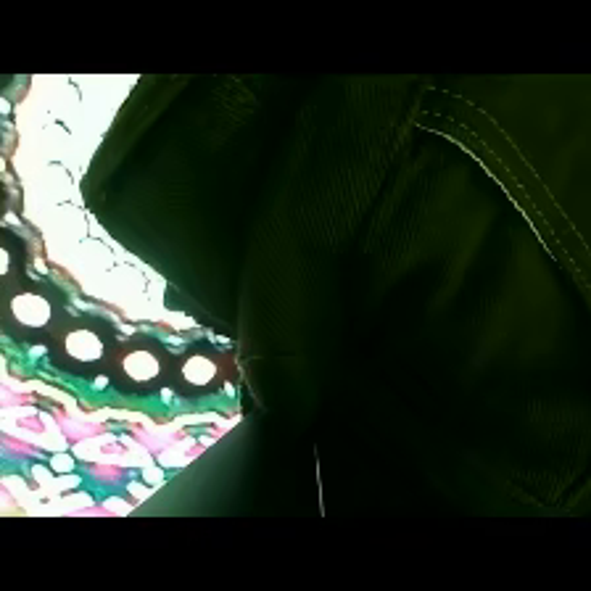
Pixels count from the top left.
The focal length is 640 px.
[INFO] depth at the surface at (x=56, y=172): 0.20 meters
